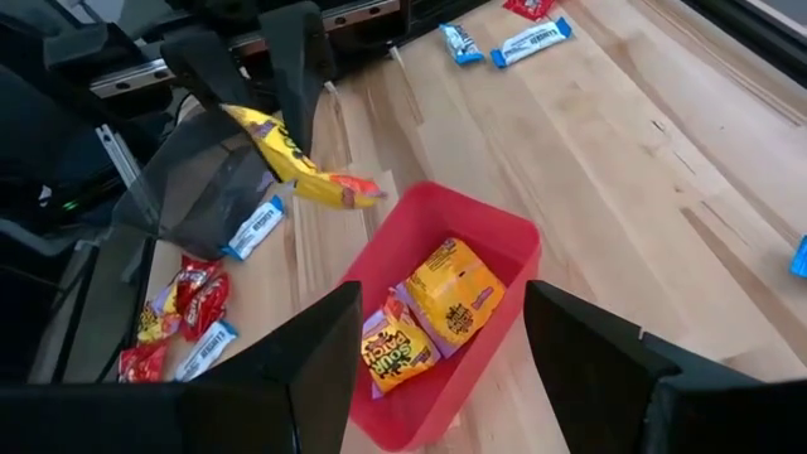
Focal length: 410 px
Should the gripper head left in the camera's view if it wants to get sideways closer to the red packet near <206, 304>?
yes
To make 'the yellow candy packet near <323, 188> is ___ the camera than the red packet near <206, 304>' false, which would you put in the blank, closer to or farther from?
farther from
